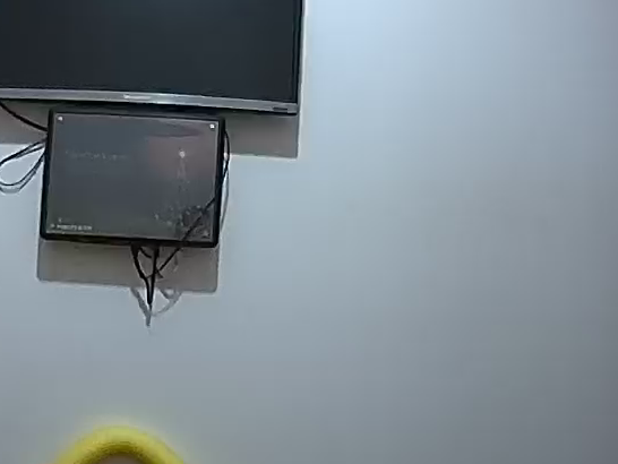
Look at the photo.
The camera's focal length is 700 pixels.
1. To protect a centred gripper from the dark television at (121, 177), on which side should a bumper pad go, left or right?
A. left
B. right
A
2. Which side edge of the image, right or left, would the wall-mounted TV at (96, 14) reach first if pushed sideways along the shortest route out?
A. right
B. left
B
3. To centre the wall-mounted TV by extending the frame, which side should I extend, left or right?
A. right
B. left
B
